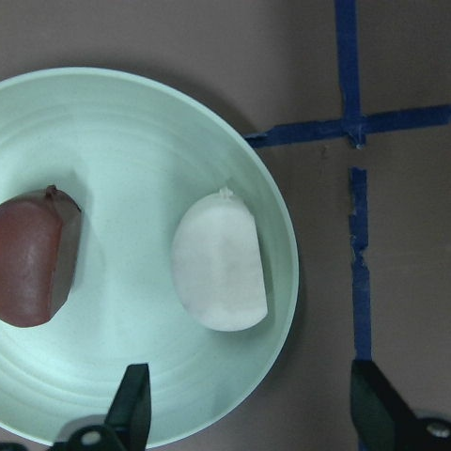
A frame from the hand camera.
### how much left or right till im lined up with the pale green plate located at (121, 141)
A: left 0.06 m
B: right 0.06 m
A

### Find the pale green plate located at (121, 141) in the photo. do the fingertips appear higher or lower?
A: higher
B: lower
B

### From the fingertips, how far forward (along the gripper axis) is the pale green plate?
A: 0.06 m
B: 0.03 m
A

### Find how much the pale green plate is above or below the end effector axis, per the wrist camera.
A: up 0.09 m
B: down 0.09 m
A

